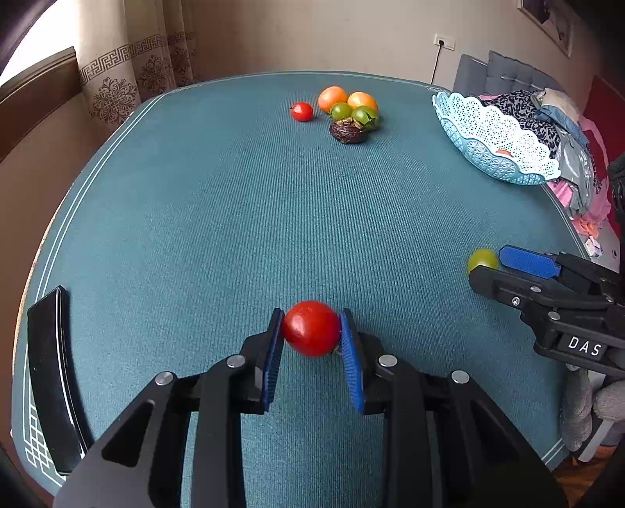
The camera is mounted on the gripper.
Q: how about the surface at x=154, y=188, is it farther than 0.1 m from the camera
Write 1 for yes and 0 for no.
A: 1
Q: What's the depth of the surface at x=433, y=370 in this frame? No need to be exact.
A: 0.13 m
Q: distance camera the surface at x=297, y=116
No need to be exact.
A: 0.26 m
